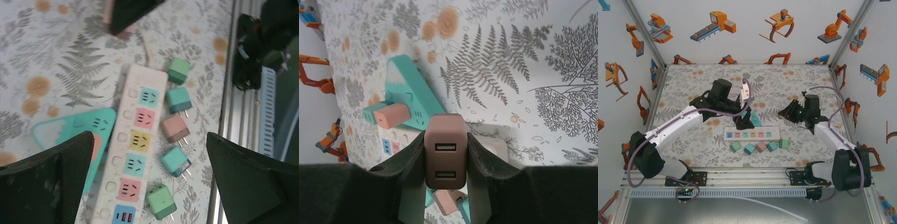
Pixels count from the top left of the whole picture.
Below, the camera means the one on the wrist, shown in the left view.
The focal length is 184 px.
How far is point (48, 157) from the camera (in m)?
0.09
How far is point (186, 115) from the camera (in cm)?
38.1
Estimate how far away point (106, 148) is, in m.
0.34
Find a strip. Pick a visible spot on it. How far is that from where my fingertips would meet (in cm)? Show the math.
Where the fingertips would meet: at (149, 135), depth ≈ 14.9 cm
Strip: at (136, 154), depth ≈ 32.0 cm
Ahead = object depth − fingertip depth = 32.0 − 14.9 = 17.1 cm
Right of the fingertips ≈ -2.1 cm
Down from the fingertips ≈ 5.5 cm
Total distance = √(ahead² + right² + down²) = √(17.1² + (-2.1)² + 5.5²) = 18.1 cm
